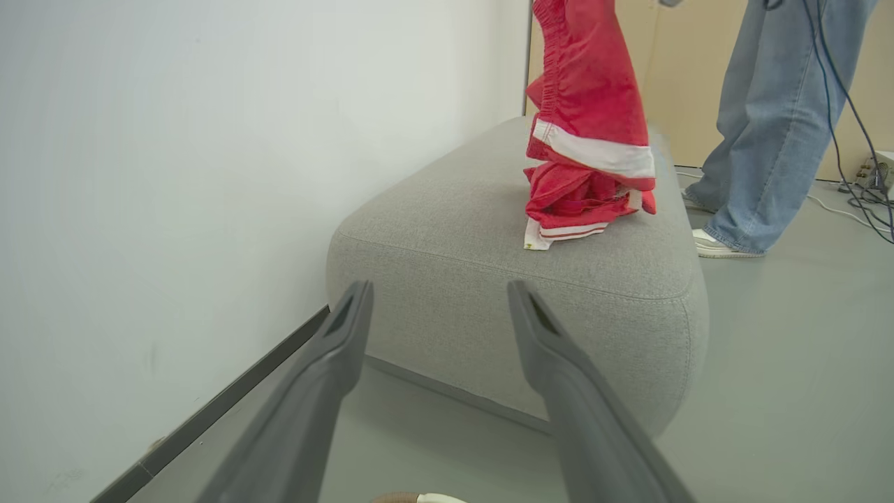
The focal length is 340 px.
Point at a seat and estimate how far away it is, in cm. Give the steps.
Location: (448, 216)
Endpoints: (329, 250), (705, 290)
Apparent size = sqrt((705 - 329)^2 + (290 - 250)^2) = 378 px
True size: about 56.7 cm
Depth = focal length * true size / apparent size = 340 * 56.7 / 378 = 51.0 cm
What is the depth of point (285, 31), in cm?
63.1
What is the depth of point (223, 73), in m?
0.556
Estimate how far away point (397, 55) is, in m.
0.927
